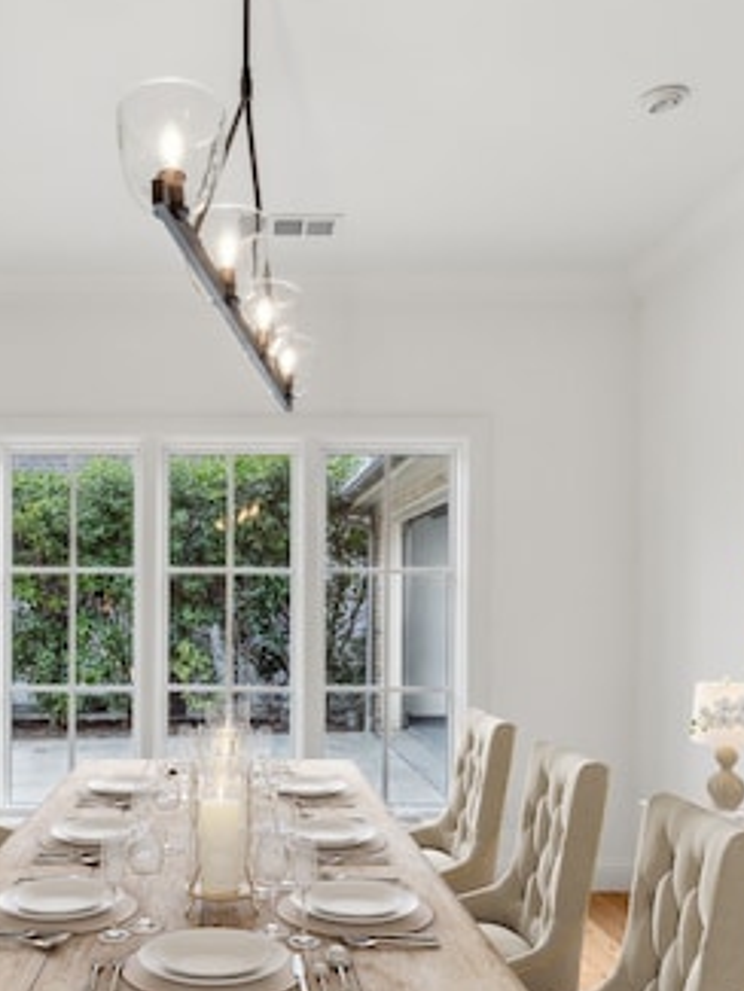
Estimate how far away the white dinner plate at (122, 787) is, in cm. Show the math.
Edges: (86, 789), (150, 789)
True size across the line of sight ~ 19.2 cm
Apparent size = 150 - 86 = 64 px
Focal length ~ 1000 px
Distance from the camera = focal length * true size / apparent size = 1000 * 19.2 / 64 = 300.0 cm
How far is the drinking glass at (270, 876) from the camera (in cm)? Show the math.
Edges: (266, 810), (266, 928)
True size across the line of sight ~ 25.4 cm
Apparent size = 928 - 810 = 118 px
Distance from the camera = focal length * true size / apparent size = 1000 * 25.4 / 118 = 215.3 cm
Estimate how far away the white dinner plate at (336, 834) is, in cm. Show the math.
Edges: (294, 834), (379, 834)
True size across the line of sight ~ 21.3 cm
Apparent size = 379 - 294 = 85 px
Distance from the camera = focal length * true size / apparent size = 1000 * 21.3 / 85 = 250.6 cm
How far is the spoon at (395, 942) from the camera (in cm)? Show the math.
Edges: (340, 943), (438, 940)
True size across the line of sight ~ 17.1 cm
Apparent size = sqrt((438 - 340)**2 + (943 - 940)**2) = 98 px
Distance from the camera = focal length * true size / apparent size = 1000 * 17.1 / 98 = 174.5 cm
